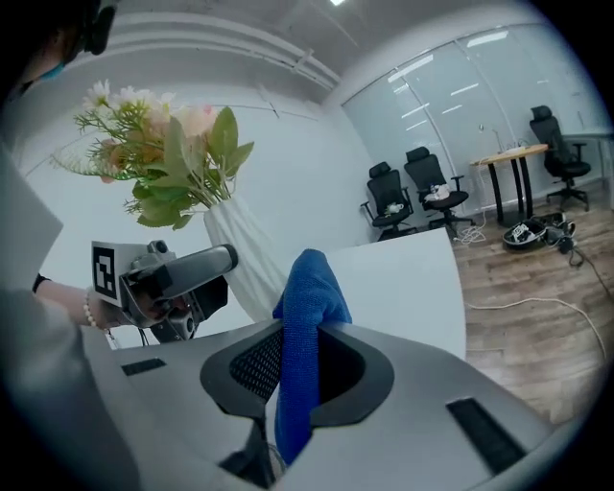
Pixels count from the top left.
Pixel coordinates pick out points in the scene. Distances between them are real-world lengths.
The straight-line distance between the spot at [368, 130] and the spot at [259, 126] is 1.66 metres.
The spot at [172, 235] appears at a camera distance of 0.59 metres.
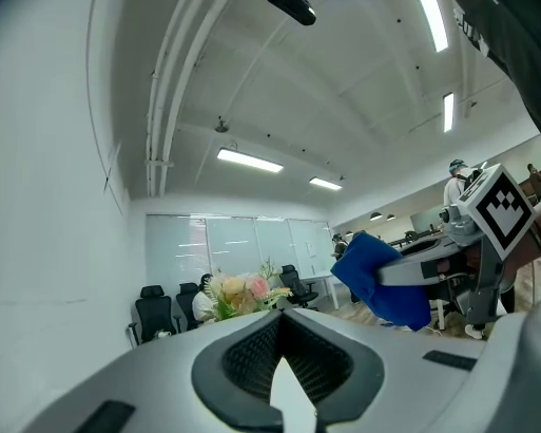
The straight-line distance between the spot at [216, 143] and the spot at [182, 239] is 1.79 metres.
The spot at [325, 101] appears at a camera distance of 2.53 metres.
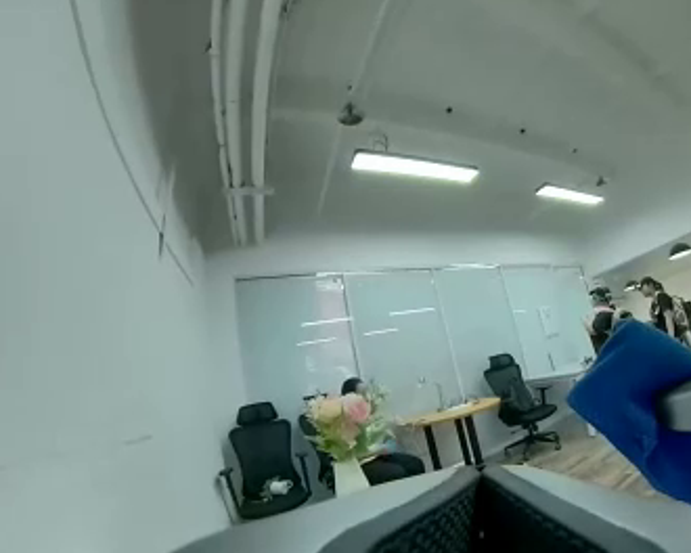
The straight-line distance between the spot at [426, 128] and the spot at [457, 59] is 0.72 metres.
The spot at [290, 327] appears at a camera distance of 3.11 metres.
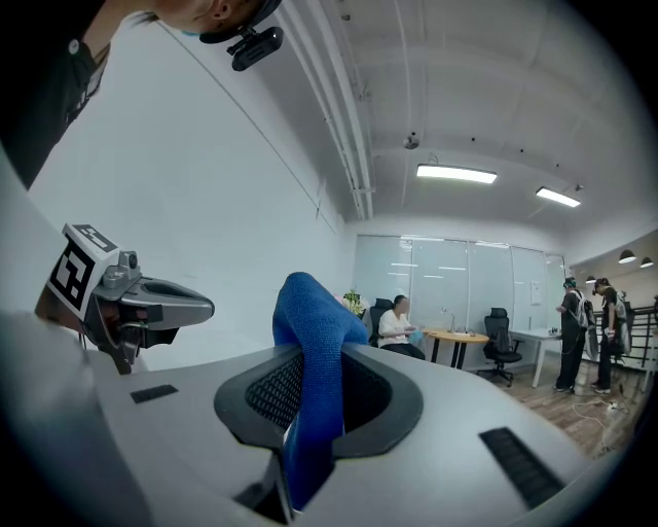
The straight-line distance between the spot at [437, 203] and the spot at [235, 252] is 3.40 metres.
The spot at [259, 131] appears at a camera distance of 0.89 metres.
